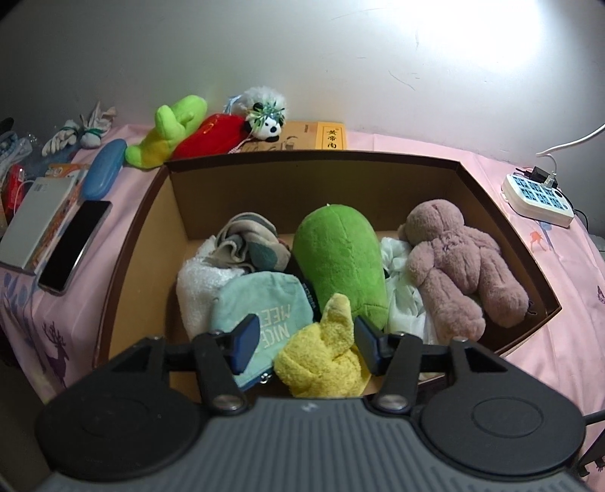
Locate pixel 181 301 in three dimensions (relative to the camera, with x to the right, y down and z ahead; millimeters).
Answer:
(-110, 41, 216)

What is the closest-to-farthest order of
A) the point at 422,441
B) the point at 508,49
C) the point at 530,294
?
the point at 422,441, the point at 530,294, the point at 508,49

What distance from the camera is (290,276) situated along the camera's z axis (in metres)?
0.234

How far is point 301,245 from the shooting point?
0.264 meters

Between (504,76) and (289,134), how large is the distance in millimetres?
480

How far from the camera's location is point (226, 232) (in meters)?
0.250

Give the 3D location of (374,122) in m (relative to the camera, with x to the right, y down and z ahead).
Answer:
(0.129, -0.269, 0.534)

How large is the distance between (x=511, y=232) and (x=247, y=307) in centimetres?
24.0

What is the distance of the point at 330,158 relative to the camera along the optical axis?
0.890 ft

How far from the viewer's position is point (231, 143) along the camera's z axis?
444mm

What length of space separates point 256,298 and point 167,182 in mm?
148

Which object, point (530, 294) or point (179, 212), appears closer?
point (530, 294)

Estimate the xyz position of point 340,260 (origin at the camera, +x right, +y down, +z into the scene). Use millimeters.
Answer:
(24, 7, 237)

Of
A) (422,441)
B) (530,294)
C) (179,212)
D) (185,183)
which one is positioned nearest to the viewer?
(422,441)

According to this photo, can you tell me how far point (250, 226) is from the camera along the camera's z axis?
9.55 inches

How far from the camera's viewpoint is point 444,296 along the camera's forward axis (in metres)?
0.209

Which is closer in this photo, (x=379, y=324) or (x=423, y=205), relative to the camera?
(x=379, y=324)

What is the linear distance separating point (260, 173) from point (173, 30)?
452 mm

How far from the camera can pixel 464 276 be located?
215 mm

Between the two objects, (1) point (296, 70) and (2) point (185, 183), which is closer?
(2) point (185, 183)

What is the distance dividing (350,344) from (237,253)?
126 mm

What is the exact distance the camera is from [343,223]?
251 millimetres

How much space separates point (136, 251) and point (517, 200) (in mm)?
560
